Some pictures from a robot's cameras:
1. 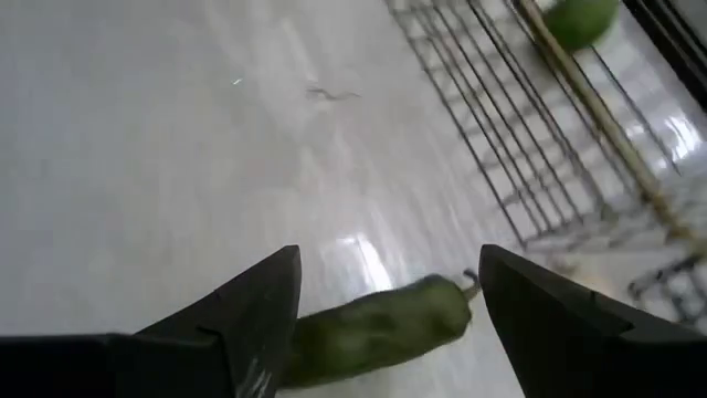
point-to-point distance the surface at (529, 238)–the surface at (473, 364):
0.09 m
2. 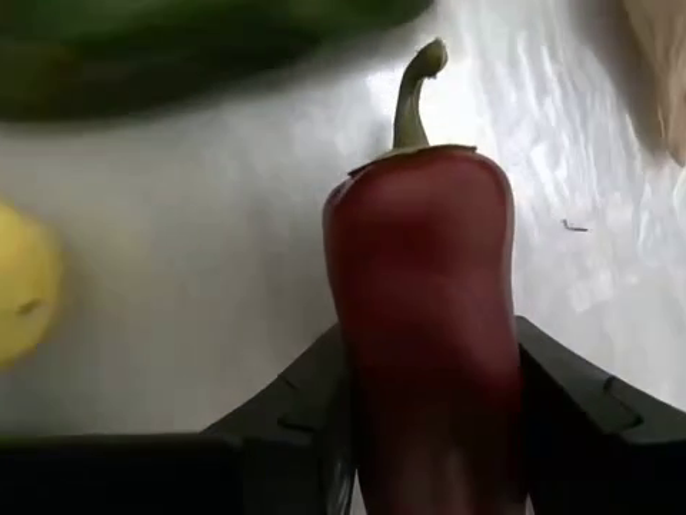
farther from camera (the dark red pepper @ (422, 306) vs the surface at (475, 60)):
the surface at (475, 60)
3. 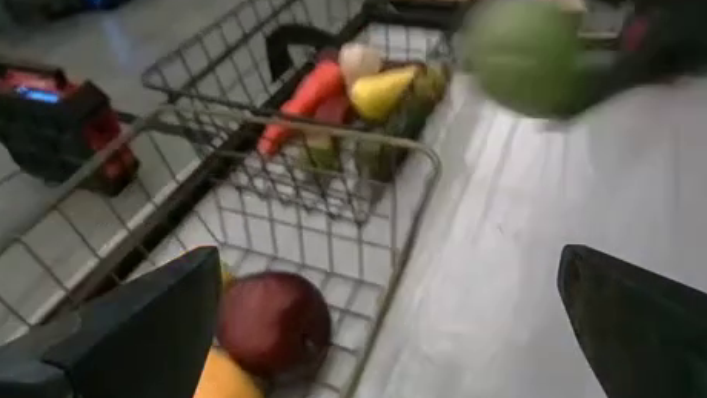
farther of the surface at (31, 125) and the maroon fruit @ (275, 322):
the surface at (31, 125)
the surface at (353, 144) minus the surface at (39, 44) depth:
-2.52 m
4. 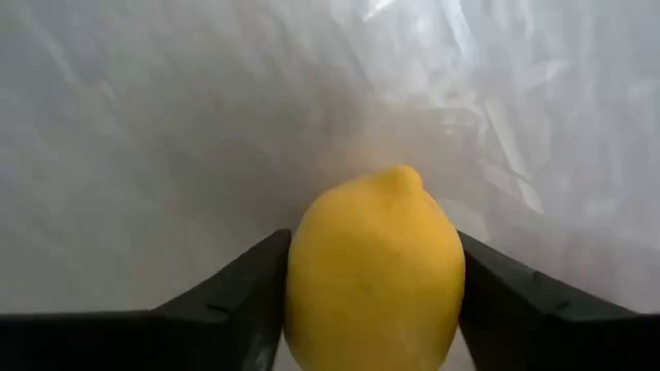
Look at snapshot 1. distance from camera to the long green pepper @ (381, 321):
0.18 m
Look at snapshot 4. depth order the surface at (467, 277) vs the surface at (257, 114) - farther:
the surface at (257, 114)
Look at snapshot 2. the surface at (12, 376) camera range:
0.14 m
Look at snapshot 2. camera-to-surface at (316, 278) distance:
0.14 m
